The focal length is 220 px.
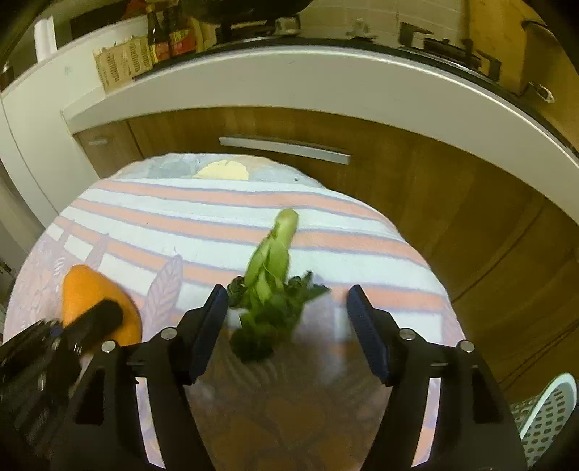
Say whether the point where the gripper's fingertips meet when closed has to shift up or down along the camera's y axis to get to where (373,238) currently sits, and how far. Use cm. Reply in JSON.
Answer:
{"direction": "up", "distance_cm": 3.4}

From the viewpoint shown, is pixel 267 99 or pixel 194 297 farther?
pixel 267 99

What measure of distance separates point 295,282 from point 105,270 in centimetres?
16.6

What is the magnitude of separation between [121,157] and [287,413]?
53.6 cm

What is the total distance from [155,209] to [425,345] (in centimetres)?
22.0

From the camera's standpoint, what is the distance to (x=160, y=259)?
0.149 meters

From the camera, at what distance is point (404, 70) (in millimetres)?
104

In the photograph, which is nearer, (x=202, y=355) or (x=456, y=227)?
(x=202, y=355)

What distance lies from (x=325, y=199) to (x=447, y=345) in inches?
5.35

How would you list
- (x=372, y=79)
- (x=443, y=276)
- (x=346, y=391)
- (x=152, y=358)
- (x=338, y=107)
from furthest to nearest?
(x=443, y=276)
(x=338, y=107)
(x=372, y=79)
(x=346, y=391)
(x=152, y=358)

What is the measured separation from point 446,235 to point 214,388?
0.262 metres

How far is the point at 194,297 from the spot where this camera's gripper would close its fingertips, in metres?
0.062

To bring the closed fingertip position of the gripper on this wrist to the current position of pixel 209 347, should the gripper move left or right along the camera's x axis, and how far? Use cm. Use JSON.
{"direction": "left", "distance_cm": 3.5}

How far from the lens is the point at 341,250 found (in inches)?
5.49

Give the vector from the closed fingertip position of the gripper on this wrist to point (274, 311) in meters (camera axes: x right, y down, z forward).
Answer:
(-0.008, -0.001, -0.029)

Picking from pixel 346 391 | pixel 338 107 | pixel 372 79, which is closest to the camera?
pixel 346 391

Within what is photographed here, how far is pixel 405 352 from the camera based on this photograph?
6.5cm

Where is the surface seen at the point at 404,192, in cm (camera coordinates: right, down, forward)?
(11.4, -4.3, 19.7)

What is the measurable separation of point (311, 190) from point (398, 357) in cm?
13.5

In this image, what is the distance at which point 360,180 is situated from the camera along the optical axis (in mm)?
210

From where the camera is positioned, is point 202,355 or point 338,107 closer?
point 202,355

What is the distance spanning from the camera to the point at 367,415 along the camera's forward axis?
0.270 ft

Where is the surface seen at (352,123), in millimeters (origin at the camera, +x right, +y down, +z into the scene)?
(53, -94, 164)

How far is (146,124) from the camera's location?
10.21 inches

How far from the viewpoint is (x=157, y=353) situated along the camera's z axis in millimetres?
61

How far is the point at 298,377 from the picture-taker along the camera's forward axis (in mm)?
99

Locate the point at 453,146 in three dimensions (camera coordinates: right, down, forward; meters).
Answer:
(0.129, -0.069, 0.128)
